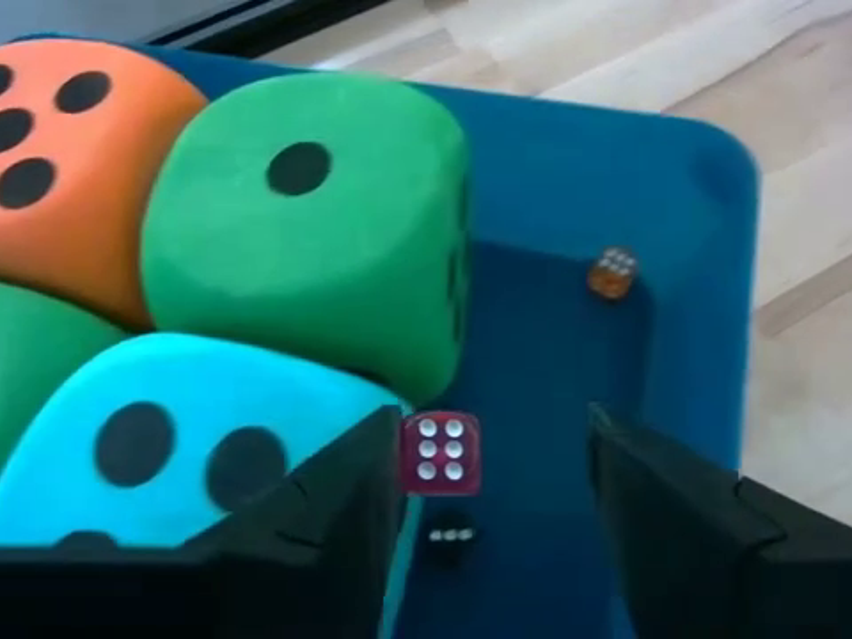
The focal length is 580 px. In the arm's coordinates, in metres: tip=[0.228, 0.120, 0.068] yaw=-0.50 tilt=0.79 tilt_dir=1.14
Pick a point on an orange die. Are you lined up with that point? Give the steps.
Orange die: at (23, 149)
Where the gripper would land if lowered straight down: (495, 495)
Gap right in the image ~ -0.123 m
Gap up in the image ~ 0.077 m
Image right, in the arm's axes = (cos(yaw), sin(yaw)) = (cos(-0.50), sin(-0.50)) = (0.878, -0.479)
Image up, in the arm's axes = (-sin(yaw), cos(yaw)) = (0.479, 0.878)
Move = gap right * image right + gap up * image up = -0.123 * (0.878, -0.479) + 0.077 * (0.479, 0.878) = (-0.071, 0.127) m
Target = tip + move = (0.228, 0.120) + (-0.071, 0.127) = (0.157, 0.247) m
Distance to move = sqrt((-0.071)**2 + 0.127**2) = 0.145 m
Lined up (within 0.02 m)? 0.145 >= 0.02, so no
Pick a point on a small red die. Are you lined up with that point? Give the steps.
Small red die: at (442, 432)
Where the gripper would land if lowered straight down: (495, 495)
Gap right in the image ~ -0.010 m
Gap up in the image ~ -0.003 m
Image right, in the arm's axes = (cos(yaw), sin(yaw)) = (cos(-0.50), sin(-0.50)) = (0.878, -0.479)
Image up, in the arm's axes = (-sin(yaw), cos(yaw)) = (0.479, 0.878)
Move = gap right * image right + gap up * image up = -0.010 * (0.878, -0.479) + (-0.003) * (0.479, 0.878) = (-0.010, 0.002) m
Target = tip + move = (0.228, 0.120) + (-0.010, 0.002) = (0.218, 0.122) m
Distance to move = sqrt((-0.010)**2 + 0.002**2) = 0.010 m
Lined up (within 0.02 m)? 0.010 < 0.02, so yes
